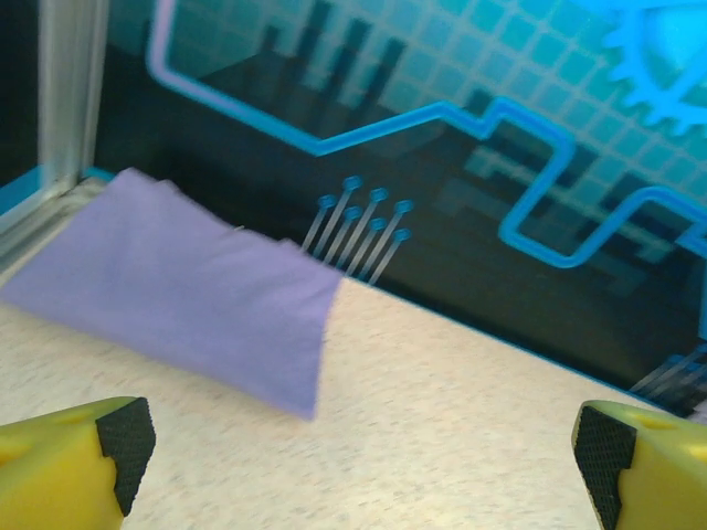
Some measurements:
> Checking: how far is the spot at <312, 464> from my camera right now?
382 millimeters
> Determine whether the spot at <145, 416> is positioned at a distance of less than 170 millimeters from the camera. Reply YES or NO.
YES
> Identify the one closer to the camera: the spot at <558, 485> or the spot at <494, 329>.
The spot at <558, 485>
